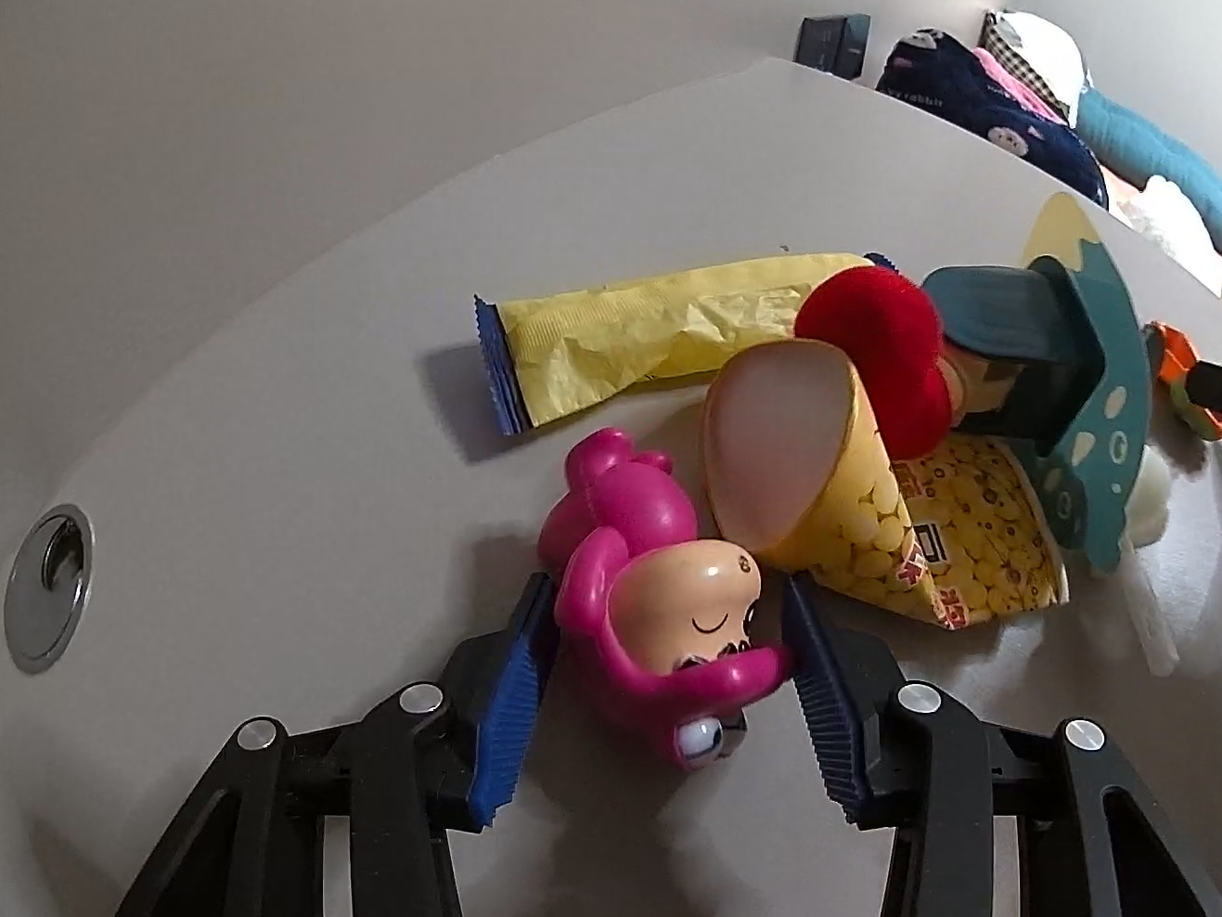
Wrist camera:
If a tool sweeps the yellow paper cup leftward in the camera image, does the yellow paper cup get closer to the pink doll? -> yes
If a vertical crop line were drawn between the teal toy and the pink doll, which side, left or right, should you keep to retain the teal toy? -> right
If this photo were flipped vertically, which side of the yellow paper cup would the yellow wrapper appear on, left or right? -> left
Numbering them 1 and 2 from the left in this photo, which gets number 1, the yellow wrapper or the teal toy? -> the yellow wrapper
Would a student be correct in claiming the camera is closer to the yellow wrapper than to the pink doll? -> no
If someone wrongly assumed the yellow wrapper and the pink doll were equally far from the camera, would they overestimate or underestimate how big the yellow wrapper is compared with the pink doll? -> underestimate
